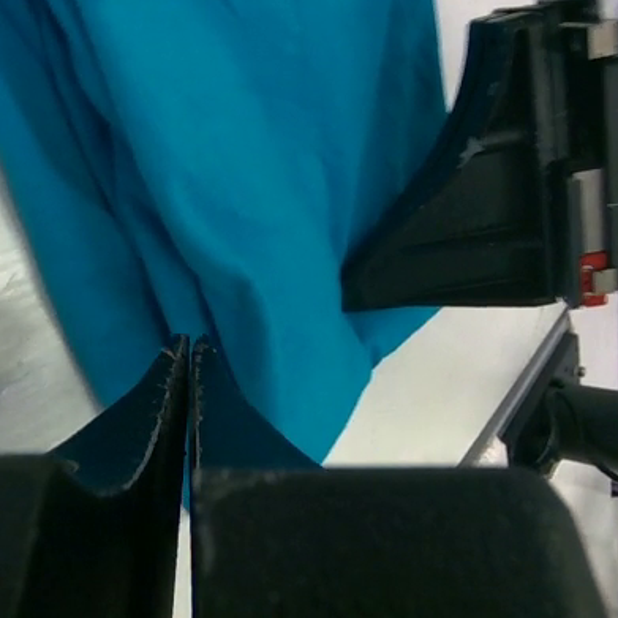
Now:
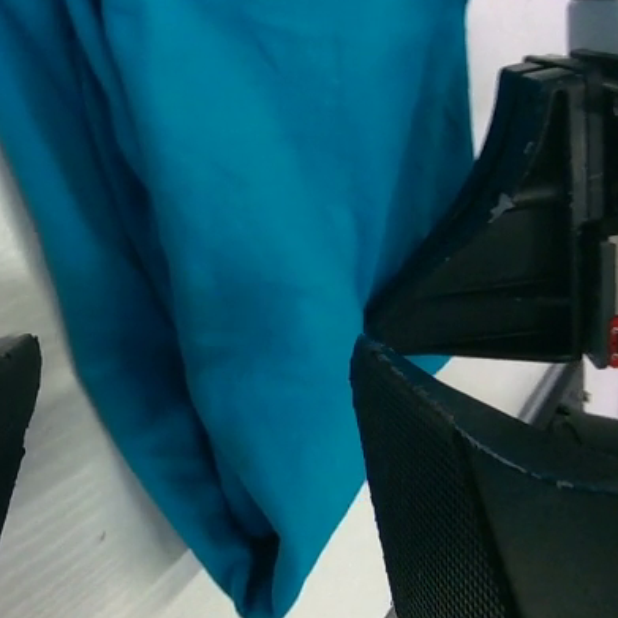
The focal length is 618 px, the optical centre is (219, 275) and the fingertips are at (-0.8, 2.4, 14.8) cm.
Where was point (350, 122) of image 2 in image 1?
[314, 69]
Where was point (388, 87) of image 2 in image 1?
[351, 36]
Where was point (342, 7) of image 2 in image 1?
out of view
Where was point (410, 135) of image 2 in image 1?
[379, 87]
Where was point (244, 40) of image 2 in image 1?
out of view
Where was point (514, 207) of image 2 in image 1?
[483, 151]
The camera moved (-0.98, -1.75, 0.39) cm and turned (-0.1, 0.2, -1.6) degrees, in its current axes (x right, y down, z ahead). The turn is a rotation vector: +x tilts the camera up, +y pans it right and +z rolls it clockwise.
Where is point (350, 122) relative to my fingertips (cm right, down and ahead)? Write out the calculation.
Same point in image 1: (314, 69)
Lens distortion: small
Corrected for the turn = (314, 69) rotated by (0.1, -0.2, 1.6) degrees = (318, 71)
Shift in y = 71 − 122 = -51 px
Pixels from centre = 71 − 275 = -204 px
Depth = (focal length × move down − pixels from centre × move ahead) / shift = (618 × (-1.75) − (-204) × 0.39) / (-51) = (-1081.5 − (-79.56)) / (-51) = -1001.94 / (-51) = 19.6 cm
Right of the camera = (x − centre x) × depth / focal length = (350 − 219) × 19.6 / 618 = 4.2 cm
Down from the camera = (y − centre y) × depth / focal length = (122 − 275) × 19.6 / 618 = -4.9 cm
From the fingertips = (right, down, depth) − fingertips = (4.2, -4.9, 19.6) − (-0.8, 2.4, 14.8) = (5.0, -7.3, 4.8) cm
Would the fingertips close on that exact spot? no
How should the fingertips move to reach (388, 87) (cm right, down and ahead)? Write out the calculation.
Same point in image 1: (351, 36)
Lens distortion: small
Corrected for the turn = (351, 36) rotated by (0.1, -0.2, 1.6) degrees = (355, 39)
Shift in y = 39 − 87 = -48 px
Pixels from centre = 39 − 275 = -236 px
Depth = (focal length × move down − pixels from centre × move ahead) / shift = (618 × (-1.75) − (-236) × 0.39) / (-48) = (-1081.5 − (-92.04)) / (-48) = -989.46 / (-48) = 20.6 cm
Right of the camera = (x − centre x) × depth / focal length = (388 − 219) × 20.6 / 618 = 5.6 cm
Down from the camera = (y − centre y) × depth / focal length = (87 − 275) × 20.6 / 618 = -6.3 cm
From the fingertips = (right, down, depth) − fingertips = (5.6, -6.3, 20.6) − (-0.8, 2.4, 14.8) = (6.4, -8.7, 5.8) cm
Would the fingertips close on that exact spot? no
